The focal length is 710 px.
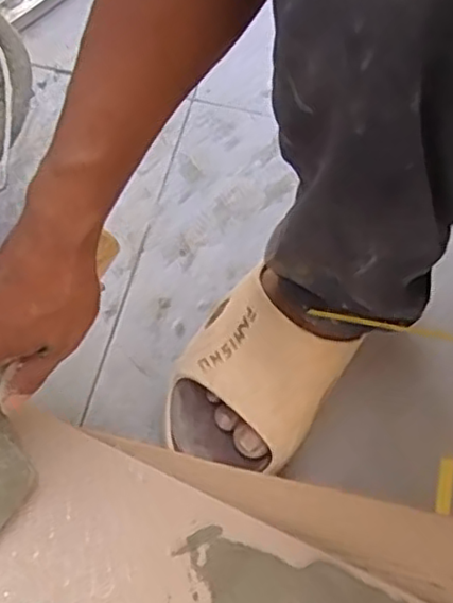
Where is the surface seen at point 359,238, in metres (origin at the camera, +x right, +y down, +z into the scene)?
(0.071, -0.034, 0.380)

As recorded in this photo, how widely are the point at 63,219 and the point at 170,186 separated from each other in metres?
0.267

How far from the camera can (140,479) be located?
1.618ft

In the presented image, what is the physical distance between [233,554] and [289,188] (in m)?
0.329

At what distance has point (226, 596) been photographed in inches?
18.27

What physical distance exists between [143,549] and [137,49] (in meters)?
0.317

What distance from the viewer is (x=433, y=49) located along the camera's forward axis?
257 mm

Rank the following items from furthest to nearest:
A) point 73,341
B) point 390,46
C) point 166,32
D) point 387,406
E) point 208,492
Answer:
point 387,406
point 208,492
point 73,341
point 166,32
point 390,46

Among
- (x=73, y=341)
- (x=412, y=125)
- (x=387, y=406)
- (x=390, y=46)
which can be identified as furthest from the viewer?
(x=387, y=406)

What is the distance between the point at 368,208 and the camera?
35.8cm

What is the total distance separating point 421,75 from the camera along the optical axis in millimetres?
270

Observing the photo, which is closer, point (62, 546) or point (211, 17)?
point (211, 17)

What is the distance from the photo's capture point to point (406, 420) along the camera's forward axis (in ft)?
1.805

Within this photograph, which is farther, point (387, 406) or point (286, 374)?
point (387, 406)

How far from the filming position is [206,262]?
615mm

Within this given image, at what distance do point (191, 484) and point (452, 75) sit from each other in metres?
0.332

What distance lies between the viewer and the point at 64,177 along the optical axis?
15.10 inches

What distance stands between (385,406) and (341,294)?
0.473ft

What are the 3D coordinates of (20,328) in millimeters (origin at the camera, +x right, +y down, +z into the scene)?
(-121, 16, 411)

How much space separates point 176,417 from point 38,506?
0.112 meters

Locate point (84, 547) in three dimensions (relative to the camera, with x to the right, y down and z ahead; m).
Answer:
(-0.095, 0.163, 0.472)

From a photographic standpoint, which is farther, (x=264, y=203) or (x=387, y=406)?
(x=264, y=203)

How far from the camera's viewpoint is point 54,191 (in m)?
0.386
